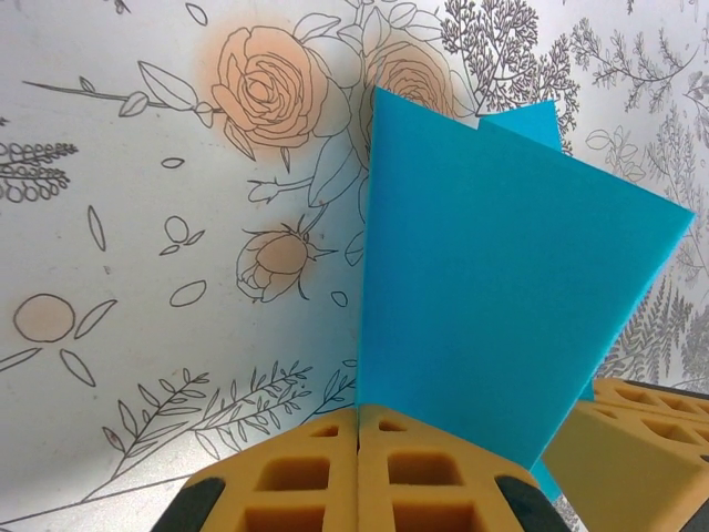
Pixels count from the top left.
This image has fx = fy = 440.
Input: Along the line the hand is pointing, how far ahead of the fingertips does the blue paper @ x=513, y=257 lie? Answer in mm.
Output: 13 mm.
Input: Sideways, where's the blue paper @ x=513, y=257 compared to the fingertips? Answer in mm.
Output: Right by 32 mm.
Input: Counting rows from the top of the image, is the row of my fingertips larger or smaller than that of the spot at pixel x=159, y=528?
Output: Smaller.
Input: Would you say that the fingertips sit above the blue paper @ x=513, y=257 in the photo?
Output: No.
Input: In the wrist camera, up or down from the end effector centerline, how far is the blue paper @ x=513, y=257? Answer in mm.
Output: Up by 34 mm.
